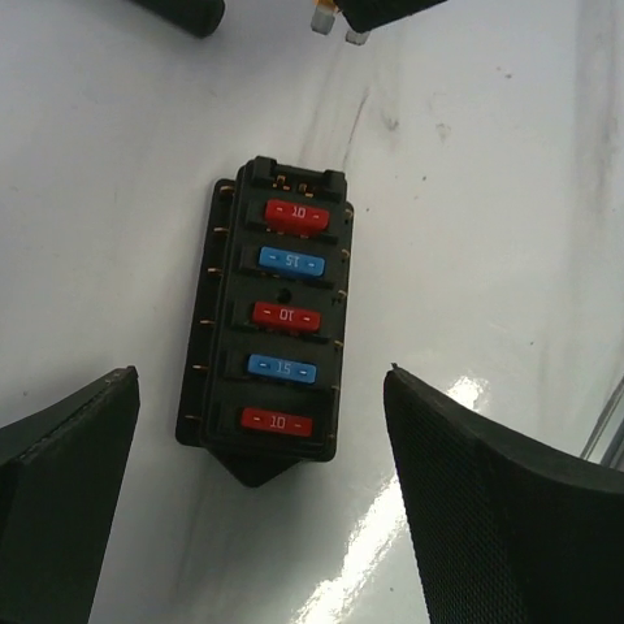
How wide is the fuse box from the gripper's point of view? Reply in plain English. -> 48 millimetres
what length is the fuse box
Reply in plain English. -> Best guess, 104 millimetres.
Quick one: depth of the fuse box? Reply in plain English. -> I'd say 147 millimetres.
